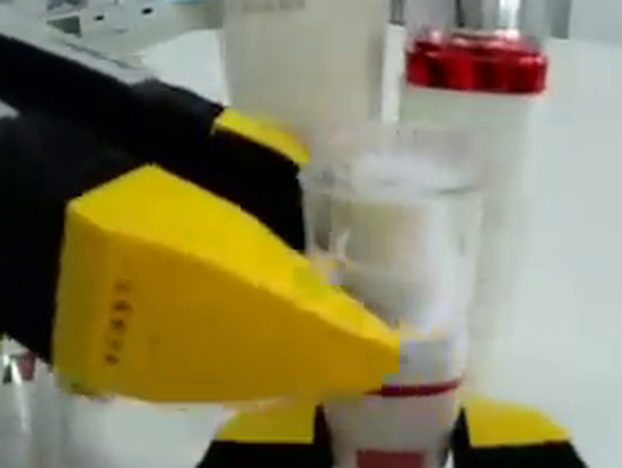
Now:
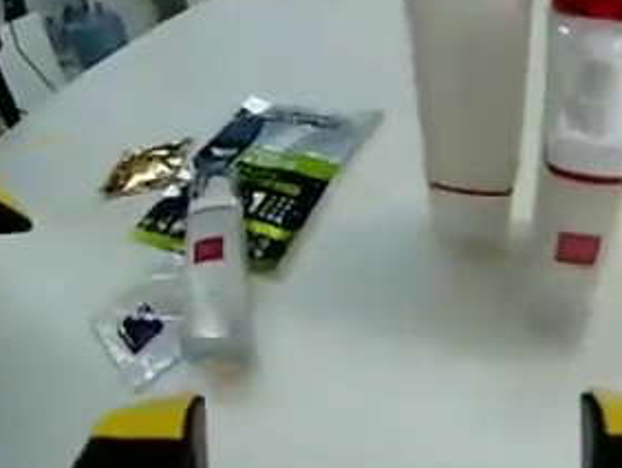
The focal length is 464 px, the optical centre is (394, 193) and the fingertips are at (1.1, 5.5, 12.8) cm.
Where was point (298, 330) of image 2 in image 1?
[133, 449]
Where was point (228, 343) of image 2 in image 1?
out of view
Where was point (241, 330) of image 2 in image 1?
out of view
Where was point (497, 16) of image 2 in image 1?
[339, 91]
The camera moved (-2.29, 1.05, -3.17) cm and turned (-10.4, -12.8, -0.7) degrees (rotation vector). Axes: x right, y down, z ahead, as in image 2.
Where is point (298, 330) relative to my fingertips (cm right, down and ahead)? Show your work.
In image 1: (133, 449)
Lens distortion: too large to triangulate
Depth ≈ 19.3 cm
Right of the camera ≈ -4.2 cm
Down from the camera ≈ 5.9 cm
Offset = (right, down, depth) - fingertips = (-4.2, 5.9, 19.3) - (1.1, 5.5, 12.8) = (-5.3, 0.4, 6.5) cm
Between the fingers? no
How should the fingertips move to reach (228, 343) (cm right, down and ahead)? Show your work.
In image 1: out of view, so can't triangulate
Depth ≈ 16.2 cm
Right of the camera ≈ -6.3 cm
Down from the camera ≈ 5.7 cm
Offset = (right, down, depth) - fingertips = (-6.3, 5.7, 16.2) - (1.1, 5.5, 12.8) = (-7.4, 0.2, 3.4) cm
Between the fingers? no
